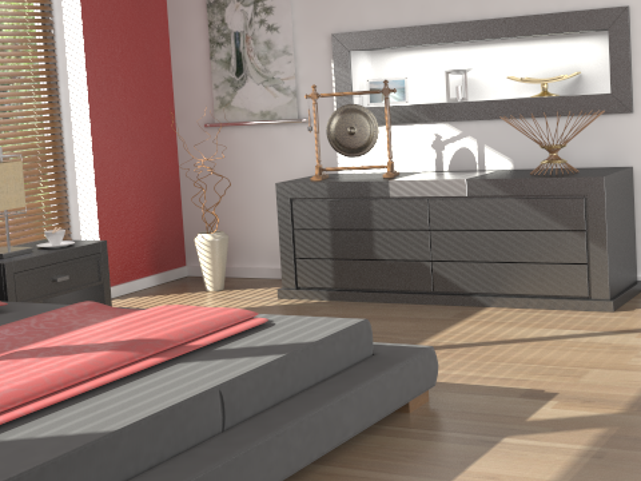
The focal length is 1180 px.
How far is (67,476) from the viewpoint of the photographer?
8.65ft

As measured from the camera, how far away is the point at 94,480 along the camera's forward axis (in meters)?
2.72

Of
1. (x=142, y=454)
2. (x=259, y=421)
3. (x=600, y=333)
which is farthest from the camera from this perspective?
(x=600, y=333)

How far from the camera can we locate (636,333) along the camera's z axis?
16.2 feet

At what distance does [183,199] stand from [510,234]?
232 cm

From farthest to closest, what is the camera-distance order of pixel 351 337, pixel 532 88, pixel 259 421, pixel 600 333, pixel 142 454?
pixel 532 88 > pixel 600 333 > pixel 351 337 > pixel 259 421 > pixel 142 454

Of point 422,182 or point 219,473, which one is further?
point 422,182

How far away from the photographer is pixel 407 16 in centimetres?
626

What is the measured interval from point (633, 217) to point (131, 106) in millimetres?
2808

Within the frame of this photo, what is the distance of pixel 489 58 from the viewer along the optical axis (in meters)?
6.34

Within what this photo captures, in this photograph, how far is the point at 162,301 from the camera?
6.34 metres

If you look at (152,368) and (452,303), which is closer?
(152,368)

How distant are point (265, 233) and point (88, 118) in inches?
48.6

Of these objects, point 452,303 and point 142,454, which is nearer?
point 142,454

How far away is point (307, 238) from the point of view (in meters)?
6.09

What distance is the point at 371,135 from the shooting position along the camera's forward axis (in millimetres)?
6107

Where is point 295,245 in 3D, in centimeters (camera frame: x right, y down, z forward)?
(-13, 2, 613)

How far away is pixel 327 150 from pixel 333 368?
9.82 feet

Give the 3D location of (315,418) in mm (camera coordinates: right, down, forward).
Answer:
(-14, 497, 3332)

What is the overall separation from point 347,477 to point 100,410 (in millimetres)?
755

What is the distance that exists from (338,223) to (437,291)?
61 centimetres

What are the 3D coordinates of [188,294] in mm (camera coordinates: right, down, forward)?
(-725, 297, 6500)

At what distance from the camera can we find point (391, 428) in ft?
12.4
